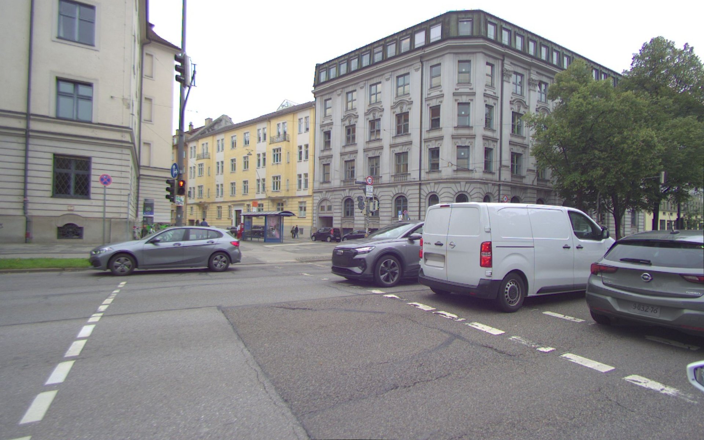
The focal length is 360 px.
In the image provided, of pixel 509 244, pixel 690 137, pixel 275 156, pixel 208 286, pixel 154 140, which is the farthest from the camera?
pixel 275 156

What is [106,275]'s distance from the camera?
10.1m

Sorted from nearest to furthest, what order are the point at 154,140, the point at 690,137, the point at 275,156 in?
the point at 690,137
the point at 154,140
the point at 275,156

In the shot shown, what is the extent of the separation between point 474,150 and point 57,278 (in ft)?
111

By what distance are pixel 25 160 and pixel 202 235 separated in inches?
557

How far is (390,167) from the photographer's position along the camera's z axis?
40.3 m

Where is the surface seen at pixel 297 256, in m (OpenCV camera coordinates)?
(-2.62, 1.52, 16.68)

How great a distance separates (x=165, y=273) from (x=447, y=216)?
8.72 metres

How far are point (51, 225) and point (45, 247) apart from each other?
12.6 feet

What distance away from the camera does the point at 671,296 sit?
162 inches

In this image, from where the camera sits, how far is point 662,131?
28.5 meters

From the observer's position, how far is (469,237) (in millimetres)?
5739

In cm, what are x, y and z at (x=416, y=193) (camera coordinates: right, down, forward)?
(650, -300, 3788)

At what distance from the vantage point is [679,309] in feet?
13.2

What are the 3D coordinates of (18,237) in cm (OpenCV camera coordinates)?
(-1715, 72, 1844)

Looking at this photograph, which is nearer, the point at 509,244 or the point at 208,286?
the point at 509,244

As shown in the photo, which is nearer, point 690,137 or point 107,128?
point 107,128

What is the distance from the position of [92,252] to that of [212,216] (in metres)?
51.2

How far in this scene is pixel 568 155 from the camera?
104 ft

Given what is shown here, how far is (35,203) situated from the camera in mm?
18903

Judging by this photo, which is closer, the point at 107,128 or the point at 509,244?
the point at 509,244

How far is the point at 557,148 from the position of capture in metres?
34.7

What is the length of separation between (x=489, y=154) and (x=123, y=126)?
31.7m
